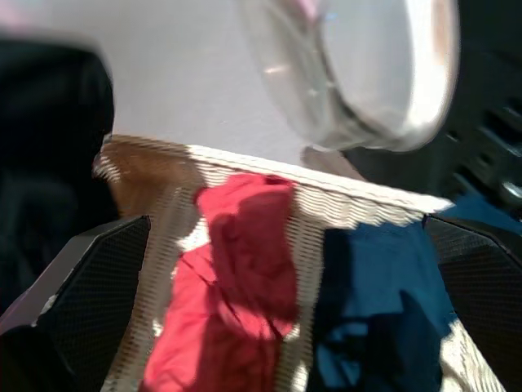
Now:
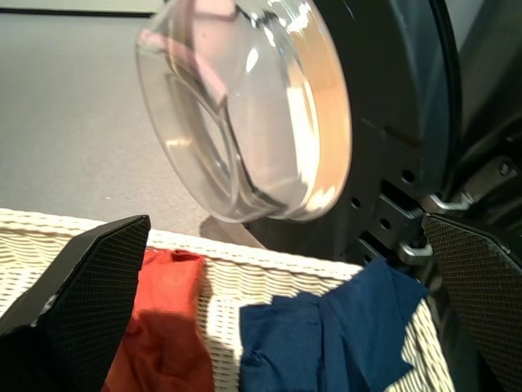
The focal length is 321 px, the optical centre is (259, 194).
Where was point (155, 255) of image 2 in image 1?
[251, 178]
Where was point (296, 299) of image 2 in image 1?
[380, 227]
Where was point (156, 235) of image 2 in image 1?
[251, 161]
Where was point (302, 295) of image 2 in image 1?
[386, 224]
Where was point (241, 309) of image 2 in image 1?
[326, 230]
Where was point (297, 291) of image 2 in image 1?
[382, 220]
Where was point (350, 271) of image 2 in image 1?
[439, 206]
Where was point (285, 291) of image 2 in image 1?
[370, 220]
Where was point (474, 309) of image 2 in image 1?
on the gripper
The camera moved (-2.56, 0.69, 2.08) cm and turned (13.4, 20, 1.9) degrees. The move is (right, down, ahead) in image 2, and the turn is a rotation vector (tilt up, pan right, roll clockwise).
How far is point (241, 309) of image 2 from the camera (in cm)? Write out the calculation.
Match in image 1: (326, 230)
Lens distortion: small
Corrected for the turn = (326, 230) rotated by (-13.4, -20, -1.9) degrees = (215, 309)
Disparity in x = 215 − 241 = -26 px
Pixels from centre = 215 − 259 = -44 px
Depth = (focal length × move right − pixels from centre × move ahead) ÷ disparity = (321 × (-2.56) − (-44) × 2.08) ÷ (-26) = (-821.76 − (-91.52)) ÷ (-26) = -730.24 ÷ (-26) = 28.1 cm
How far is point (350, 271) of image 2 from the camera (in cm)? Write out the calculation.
Match in image 1: (439, 206)
Lens distortion: small
Corrected for the turn = (439, 206) rotated by (-13.4, -20, -1.9) degrees = (316, 274)
Disparity in x = 316 − 350 = -34 px
Pixels from centre = 316 − 259 = 57 px
Depth = (focal length × move right − pixels from centre × move ahead) ÷ disparity = (321 × (-2.56) − 57 × 2.08) ÷ (-34) = (-821.76 − 118.56) ÷ (-34) = -940.32 ÷ (-34) = 27.7 cm
